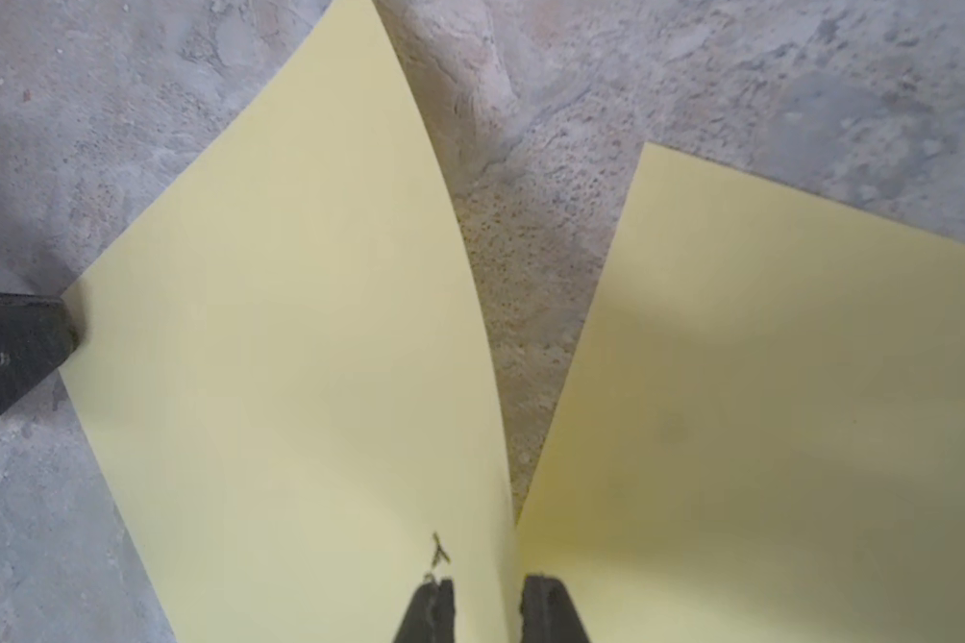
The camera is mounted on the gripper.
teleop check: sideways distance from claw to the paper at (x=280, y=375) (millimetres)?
Left: 52 millimetres

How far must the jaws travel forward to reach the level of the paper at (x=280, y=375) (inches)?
2.6 inches

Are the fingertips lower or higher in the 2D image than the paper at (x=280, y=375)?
Lower

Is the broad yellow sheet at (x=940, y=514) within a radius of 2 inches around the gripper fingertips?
No

